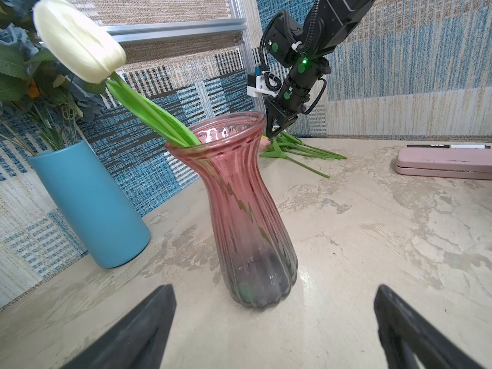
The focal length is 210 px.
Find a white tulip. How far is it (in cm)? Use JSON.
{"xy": [84, 46], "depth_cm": 13.2}
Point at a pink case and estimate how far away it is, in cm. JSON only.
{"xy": [432, 162], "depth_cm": 40.6}
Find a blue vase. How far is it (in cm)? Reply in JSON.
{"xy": [108, 226], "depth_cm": 36.8}
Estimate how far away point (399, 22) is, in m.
0.50
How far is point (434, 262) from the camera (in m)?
0.27
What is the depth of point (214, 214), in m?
0.23
